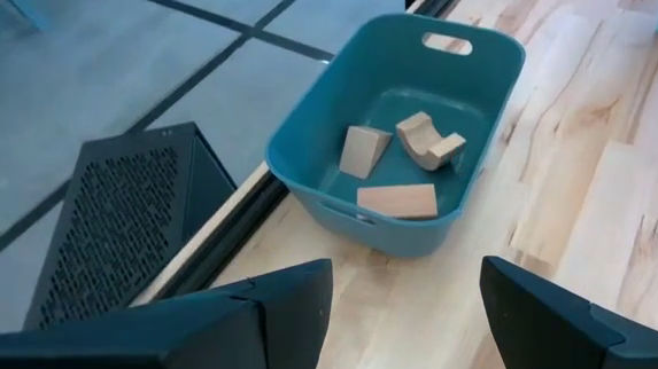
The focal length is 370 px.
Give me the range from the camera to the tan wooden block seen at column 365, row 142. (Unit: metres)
I'd say 0.330 m.

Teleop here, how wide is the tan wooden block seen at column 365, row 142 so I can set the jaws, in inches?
The tan wooden block seen at column 365, row 142: about 1.3 in.

